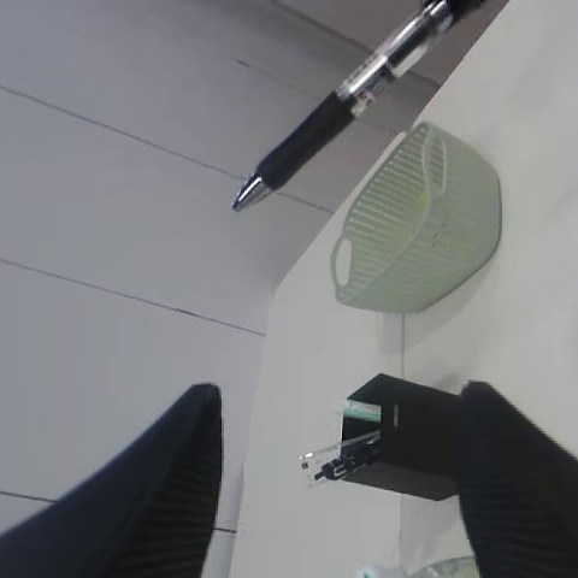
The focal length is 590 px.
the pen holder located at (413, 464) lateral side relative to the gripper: Right
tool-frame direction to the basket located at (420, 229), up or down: Down
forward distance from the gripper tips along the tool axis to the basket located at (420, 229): 0.421 meters
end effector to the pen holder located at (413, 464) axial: 0.288 meters
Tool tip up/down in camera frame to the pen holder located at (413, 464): Down
